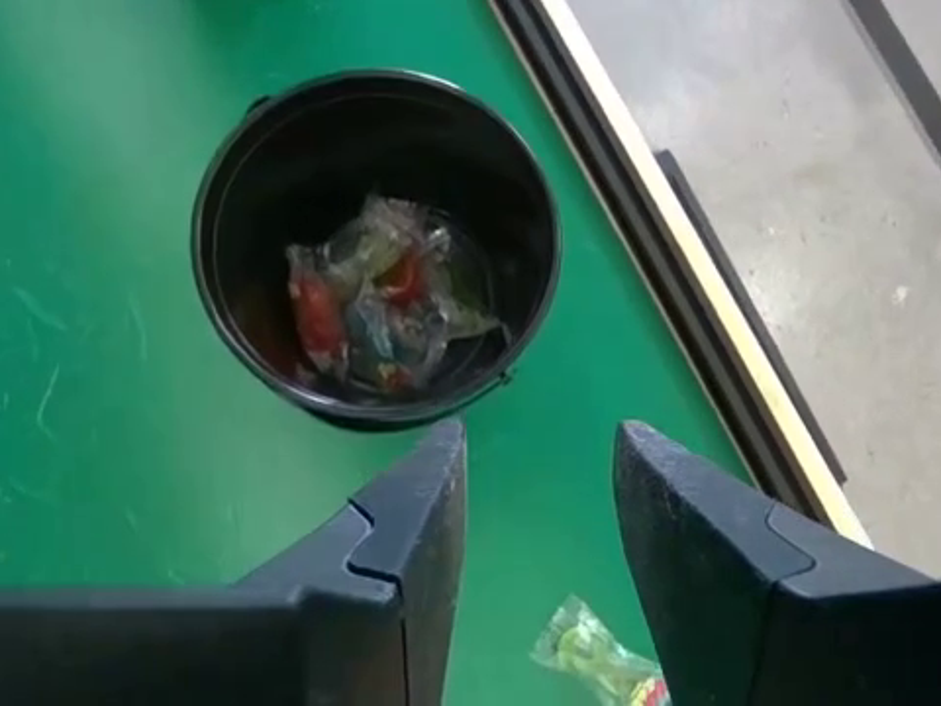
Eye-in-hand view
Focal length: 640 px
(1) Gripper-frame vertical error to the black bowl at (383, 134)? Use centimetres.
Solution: 4.5 up
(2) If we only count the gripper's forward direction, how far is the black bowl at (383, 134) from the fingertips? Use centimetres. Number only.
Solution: 22.2
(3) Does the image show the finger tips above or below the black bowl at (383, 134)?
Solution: below
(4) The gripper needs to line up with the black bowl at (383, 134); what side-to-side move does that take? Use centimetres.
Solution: 6.4 to the left
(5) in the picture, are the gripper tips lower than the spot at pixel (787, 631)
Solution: no
